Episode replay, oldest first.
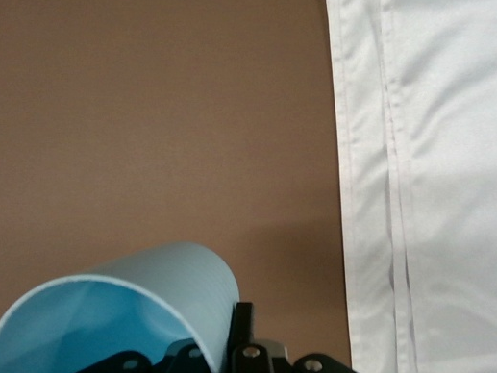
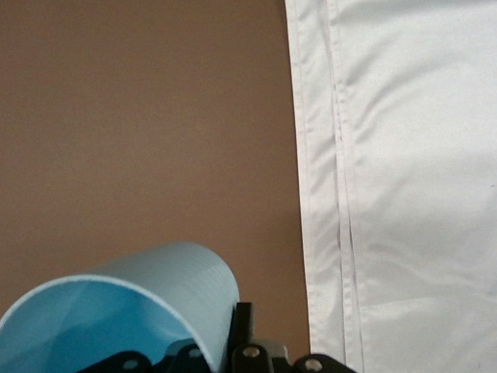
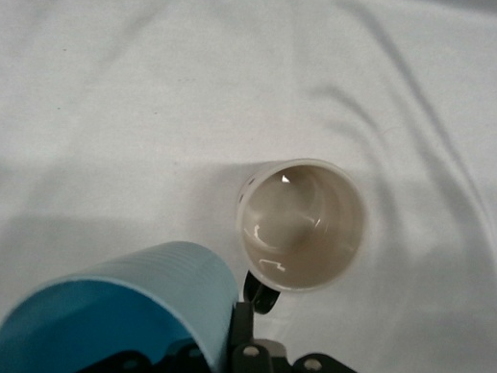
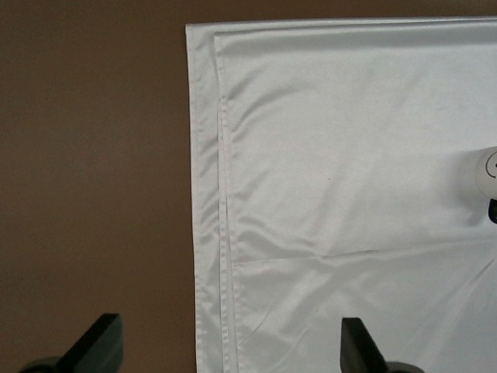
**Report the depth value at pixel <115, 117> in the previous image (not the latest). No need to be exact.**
Looks like 32 cm.

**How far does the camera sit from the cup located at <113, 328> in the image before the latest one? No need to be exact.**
Depth: 18 cm.

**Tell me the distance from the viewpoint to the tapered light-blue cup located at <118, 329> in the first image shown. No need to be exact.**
Roughly 17 cm from the viewpoint.

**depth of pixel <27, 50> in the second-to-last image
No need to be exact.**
Maybe 31 cm.

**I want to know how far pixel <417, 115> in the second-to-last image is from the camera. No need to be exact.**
34 cm, roughly.

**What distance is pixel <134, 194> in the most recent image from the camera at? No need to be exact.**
Roughly 59 cm.

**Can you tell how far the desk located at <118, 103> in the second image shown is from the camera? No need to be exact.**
The camera is 44 cm from the desk located at <118, 103> in the second image shown.

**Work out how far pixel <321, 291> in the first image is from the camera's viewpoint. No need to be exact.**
About 35 cm.

